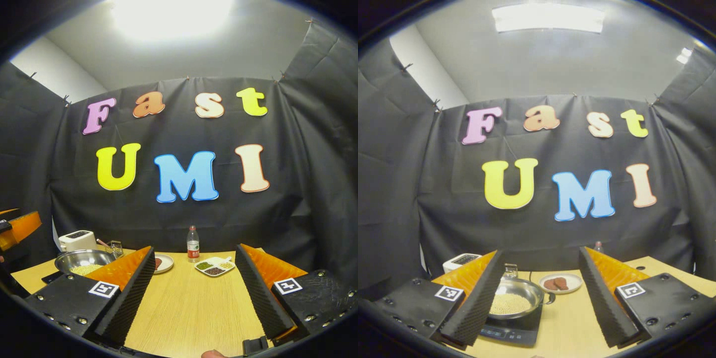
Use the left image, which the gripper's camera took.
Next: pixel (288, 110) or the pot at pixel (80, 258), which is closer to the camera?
pot at pixel (80, 258)
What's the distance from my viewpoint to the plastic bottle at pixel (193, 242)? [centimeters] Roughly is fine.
71
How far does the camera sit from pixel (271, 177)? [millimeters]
782
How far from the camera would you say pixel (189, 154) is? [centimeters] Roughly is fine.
90
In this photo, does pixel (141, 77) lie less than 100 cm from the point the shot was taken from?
Nope.
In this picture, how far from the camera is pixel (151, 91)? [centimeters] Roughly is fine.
104
